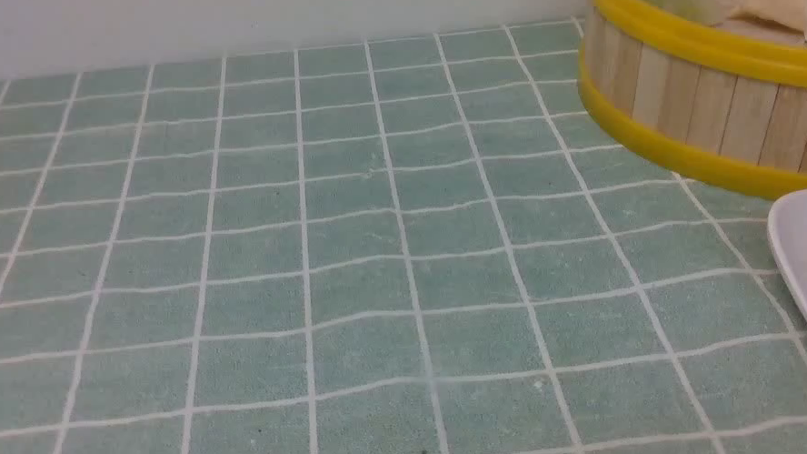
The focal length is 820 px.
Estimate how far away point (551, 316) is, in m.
0.344
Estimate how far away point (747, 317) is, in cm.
33.6
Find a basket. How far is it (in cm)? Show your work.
Location: (718, 105)
Edges: (748, 194), (782, 44)
Size in pixels = √((782 − 748)² + (194 − 44)²) = 154 px
Physical size ≈ 7.1 cm
Depth = focal length × physical size / size in pixels = 820 × 7.1 / 154 = 37.8 cm
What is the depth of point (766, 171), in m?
0.388
